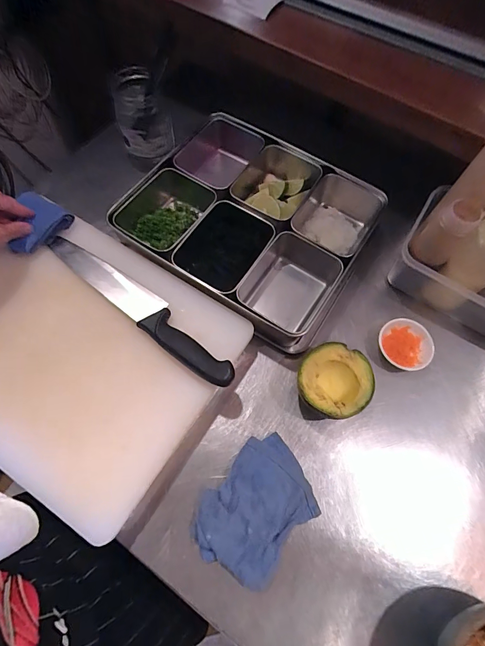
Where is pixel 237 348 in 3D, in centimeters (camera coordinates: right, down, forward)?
(-0.6, 3.4, 44.5)

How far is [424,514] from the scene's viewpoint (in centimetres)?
41.6

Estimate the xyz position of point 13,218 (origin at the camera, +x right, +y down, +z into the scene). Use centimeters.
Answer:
(-30.3, -13.9, 45.7)

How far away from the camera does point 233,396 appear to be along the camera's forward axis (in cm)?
46.3

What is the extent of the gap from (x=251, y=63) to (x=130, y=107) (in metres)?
0.225

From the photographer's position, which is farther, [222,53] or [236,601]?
[222,53]

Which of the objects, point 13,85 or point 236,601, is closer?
point 236,601

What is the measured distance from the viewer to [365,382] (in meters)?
0.427

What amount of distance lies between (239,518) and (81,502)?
171mm

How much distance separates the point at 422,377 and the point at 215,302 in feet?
1.012

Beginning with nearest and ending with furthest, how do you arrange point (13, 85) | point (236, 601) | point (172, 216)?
point (236, 601) < point (172, 216) < point (13, 85)

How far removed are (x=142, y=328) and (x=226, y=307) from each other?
109 mm

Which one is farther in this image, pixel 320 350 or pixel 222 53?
pixel 222 53

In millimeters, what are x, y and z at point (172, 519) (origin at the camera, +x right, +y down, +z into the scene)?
(-83, 234, 410)

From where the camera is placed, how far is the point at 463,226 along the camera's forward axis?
40.2 centimetres

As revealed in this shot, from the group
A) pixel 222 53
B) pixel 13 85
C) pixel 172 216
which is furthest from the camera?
pixel 13 85

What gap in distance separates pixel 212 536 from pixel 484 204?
0.489 meters

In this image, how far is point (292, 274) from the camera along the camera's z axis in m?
0.535

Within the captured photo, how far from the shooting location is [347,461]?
0.435 m

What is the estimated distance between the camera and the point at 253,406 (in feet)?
1.513

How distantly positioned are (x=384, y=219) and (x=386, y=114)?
187 mm

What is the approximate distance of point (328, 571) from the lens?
1.285 feet

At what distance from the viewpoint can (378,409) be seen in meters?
0.463
